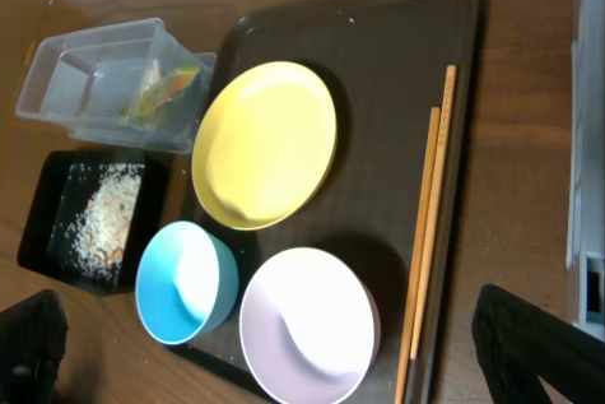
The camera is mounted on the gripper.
What's the distance between the gripper's fingertips and the bowl located at (186, 282)? A rough figure will do. Use a full sentence.
Answer:
Measured from the fingertips, the bowl located at (186, 282) is 15 in away.
The gripper must shift which way to line up with the chopstick located at (436, 110), left or right? Use a full sentence.
Answer:
From the hand's current position, the chopstick located at (436, 110) is to the right.
how far ahead along the gripper direction is the chopstick located at (436, 110)
A rough figure will do. Use a full sentence.
Answer:
The along-axis distance from the fingertips to the chopstick located at (436, 110) works out to 10 in.
